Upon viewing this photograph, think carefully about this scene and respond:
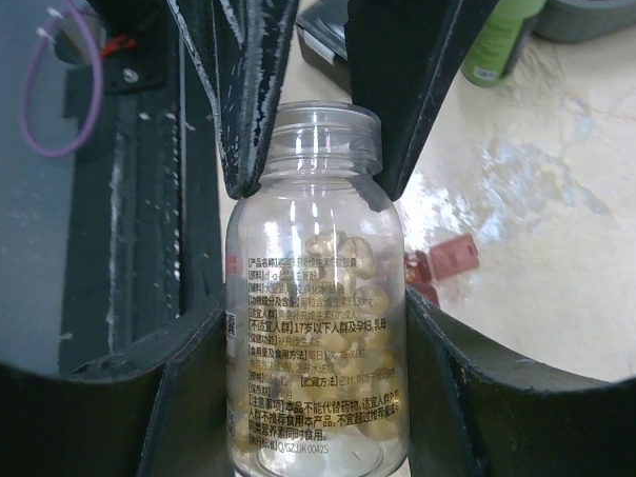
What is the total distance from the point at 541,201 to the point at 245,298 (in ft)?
1.09

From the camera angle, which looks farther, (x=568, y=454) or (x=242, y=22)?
(x=242, y=22)

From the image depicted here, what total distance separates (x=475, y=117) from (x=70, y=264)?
0.41 meters

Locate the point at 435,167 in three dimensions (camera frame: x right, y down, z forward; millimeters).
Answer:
(107, -65, 378)

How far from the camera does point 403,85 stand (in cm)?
11.3

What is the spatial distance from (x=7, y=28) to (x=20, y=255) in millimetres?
302

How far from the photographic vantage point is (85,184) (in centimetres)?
41.6

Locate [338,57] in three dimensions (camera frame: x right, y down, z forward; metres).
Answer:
(0.018, -0.162, 0.370)

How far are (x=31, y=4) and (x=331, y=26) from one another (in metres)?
0.40

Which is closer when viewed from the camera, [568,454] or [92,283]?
[568,454]

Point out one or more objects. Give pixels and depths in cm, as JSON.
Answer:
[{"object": "golden pills", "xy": [369, 307], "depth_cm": 9.9}, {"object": "green bottle", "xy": [509, 34], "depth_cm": 33.2}]

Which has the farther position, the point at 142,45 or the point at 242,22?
the point at 142,45

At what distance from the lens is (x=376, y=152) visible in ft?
0.38

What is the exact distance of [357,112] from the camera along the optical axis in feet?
0.36

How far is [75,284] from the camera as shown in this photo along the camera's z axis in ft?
1.26

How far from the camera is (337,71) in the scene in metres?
0.39

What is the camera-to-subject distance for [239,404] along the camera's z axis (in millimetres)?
65

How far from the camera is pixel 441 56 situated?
0.343 ft
